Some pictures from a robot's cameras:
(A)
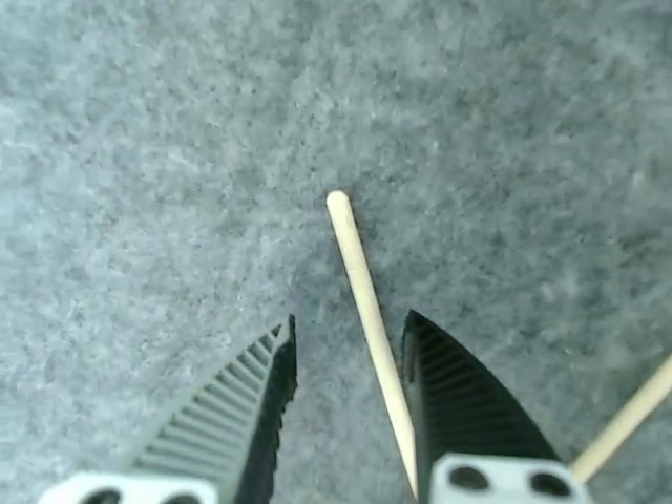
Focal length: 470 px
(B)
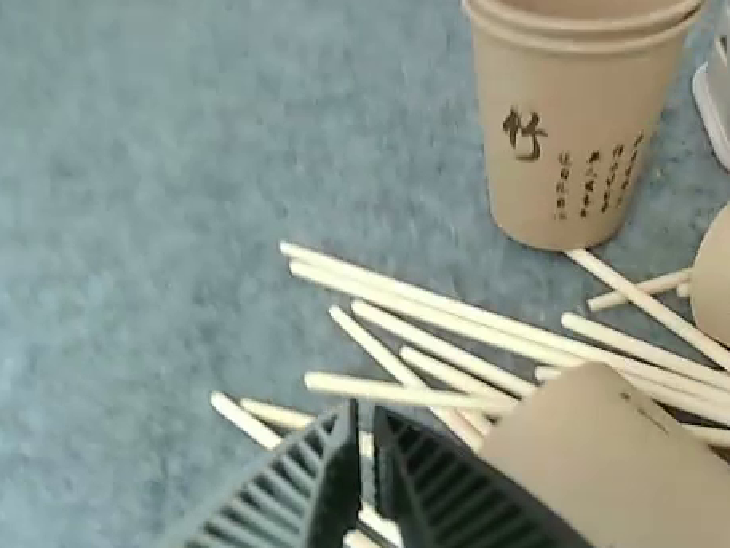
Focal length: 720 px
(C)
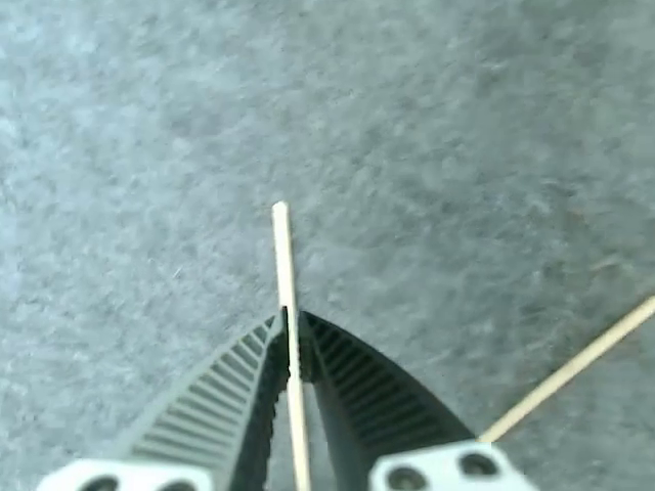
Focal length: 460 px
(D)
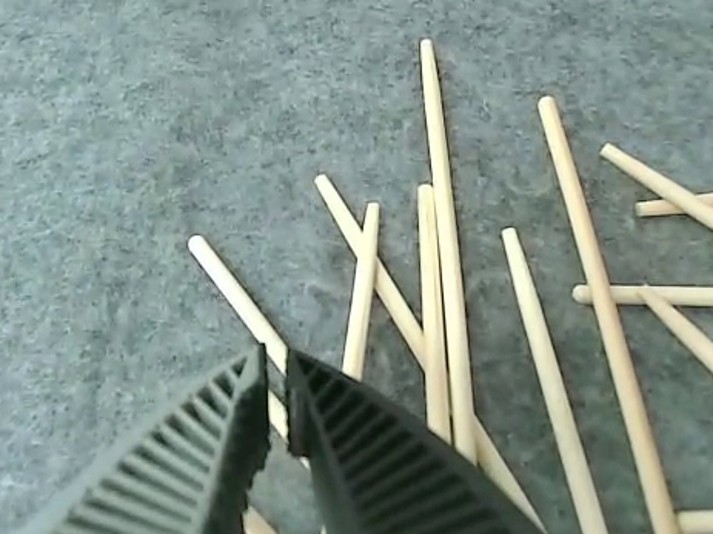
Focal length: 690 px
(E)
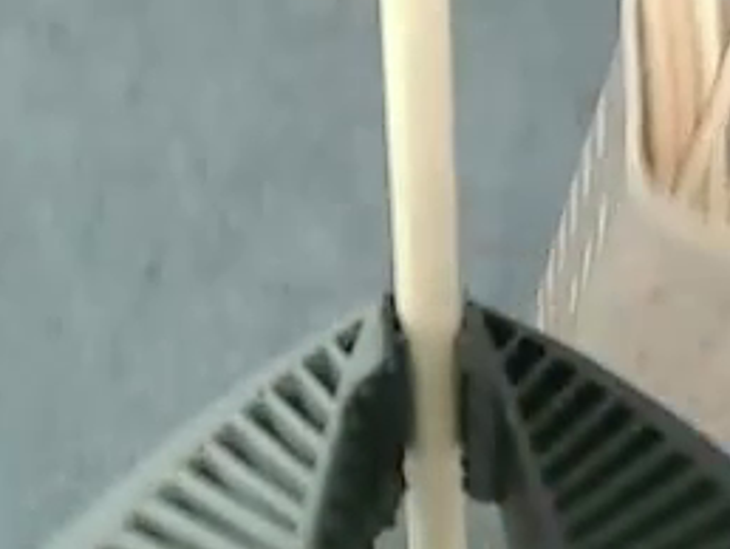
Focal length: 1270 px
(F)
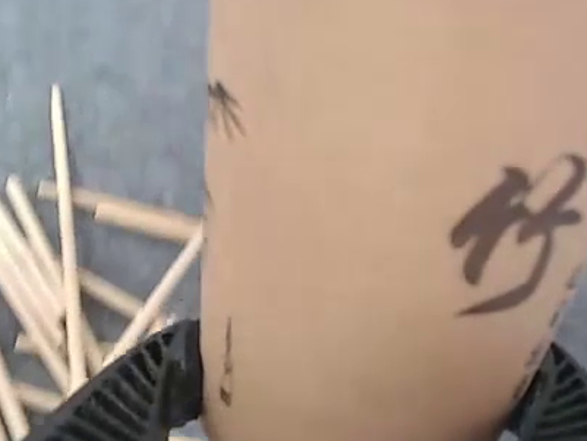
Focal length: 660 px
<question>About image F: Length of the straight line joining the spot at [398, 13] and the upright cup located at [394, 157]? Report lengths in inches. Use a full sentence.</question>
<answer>Between the spot at [398, 13] and the upright cup located at [394, 157], the distance is 0.6 inches.</answer>
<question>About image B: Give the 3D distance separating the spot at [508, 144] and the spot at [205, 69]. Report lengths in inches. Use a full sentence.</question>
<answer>The actual distance between the spot at [508, 144] and the spot at [205, 69] is close to 7.8 inches.</answer>
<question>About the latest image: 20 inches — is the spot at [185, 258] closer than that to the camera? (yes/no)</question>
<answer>yes</answer>
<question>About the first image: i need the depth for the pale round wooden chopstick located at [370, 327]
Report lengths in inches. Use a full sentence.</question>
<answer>The pale round wooden chopstick located at [370, 327] has a depth from the camera of 5.1 inches.</answer>
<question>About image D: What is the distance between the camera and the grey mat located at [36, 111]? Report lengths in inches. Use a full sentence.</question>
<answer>Looking through the camera, the grey mat located at [36, 111] is about 9.7 inches away.</answer>
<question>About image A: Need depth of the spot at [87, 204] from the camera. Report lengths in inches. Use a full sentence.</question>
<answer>From the look of it, the spot at [87, 204] is 4.7 inches from the camera.</answer>
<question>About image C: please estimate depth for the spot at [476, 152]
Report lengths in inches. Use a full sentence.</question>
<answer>The depth of the spot at [476, 152] is 7.4 inches.</answer>
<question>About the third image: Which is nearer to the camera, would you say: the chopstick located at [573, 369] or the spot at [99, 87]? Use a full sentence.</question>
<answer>Comparing how far the chopstick located at [573, 369] and the spot at [99, 87] are from the camera, the nearer is the spot at [99, 87].</answer>
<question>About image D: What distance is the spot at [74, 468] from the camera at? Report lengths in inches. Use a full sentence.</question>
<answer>The depth at the spot at [74, 468] is 7.5 inches.</answer>
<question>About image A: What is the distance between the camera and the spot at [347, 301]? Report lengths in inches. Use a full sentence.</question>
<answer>The distance from the camera to the spot at [347, 301] is 5.1 inches.</answer>
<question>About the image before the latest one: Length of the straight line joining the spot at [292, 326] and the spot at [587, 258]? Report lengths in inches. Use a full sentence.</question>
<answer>In the real scene, the spot at [292, 326] and the spot at [587, 258] are separated by 5.0 inches, point to point.</answer>
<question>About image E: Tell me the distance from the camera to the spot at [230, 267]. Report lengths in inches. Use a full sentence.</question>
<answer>The range from the camera to the spot at [230, 267] is 16.3 inches.</answer>
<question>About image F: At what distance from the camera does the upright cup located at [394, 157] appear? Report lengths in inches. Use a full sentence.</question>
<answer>The range from the camera to the upright cup located at [394, 157] is 2.7 inches.</answer>
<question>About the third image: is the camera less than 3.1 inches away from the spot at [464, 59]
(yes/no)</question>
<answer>no</answer>
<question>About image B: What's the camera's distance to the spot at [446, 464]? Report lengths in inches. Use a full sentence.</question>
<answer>The camera's distance to the spot at [446, 464] comes out to 4.4 inches.</answer>
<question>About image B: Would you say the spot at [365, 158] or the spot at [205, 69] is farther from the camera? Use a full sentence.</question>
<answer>Of the spot at [365, 158] and the spot at [205, 69], the camera is farther from the spot at [205, 69].</answer>
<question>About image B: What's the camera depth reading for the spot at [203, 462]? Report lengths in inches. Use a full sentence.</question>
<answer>The camera sees the spot at [203, 462] at a depth of 10.2 inches.</answer>
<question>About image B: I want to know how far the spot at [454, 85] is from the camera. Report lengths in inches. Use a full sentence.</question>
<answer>The camera's distance to the spot at [454, 85] comes out to 13.6 inches.</answer>
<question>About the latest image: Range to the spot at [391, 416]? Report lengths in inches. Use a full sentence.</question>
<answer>Looking through the camera, the spot at [391, 416] is about 3.7 inches away.</answer>
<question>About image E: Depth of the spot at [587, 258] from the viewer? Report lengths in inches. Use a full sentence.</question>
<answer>The spot at [587, 258] lies at roughly 11.9 inches from the camera.</answer>
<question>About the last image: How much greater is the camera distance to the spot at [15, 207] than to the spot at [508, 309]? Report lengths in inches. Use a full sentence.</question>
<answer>Seen from the camera, the spot at [15, 207] lies further off than the spot at [508, 309] by about 8.5 inches.</answer>
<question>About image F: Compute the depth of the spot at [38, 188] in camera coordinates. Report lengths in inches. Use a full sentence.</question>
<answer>Measured from the camera, the spot at [38, 188] is 12.0 inches away.</answer>
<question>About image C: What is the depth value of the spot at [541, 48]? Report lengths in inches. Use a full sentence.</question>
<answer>The camera is separated from the spot at [541, 48] by 7.1 inches.</answer>
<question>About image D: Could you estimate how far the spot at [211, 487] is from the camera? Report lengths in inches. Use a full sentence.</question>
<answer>From the look of it, the spot at [211, 487] is 3.6 inches from the camera.</answer>
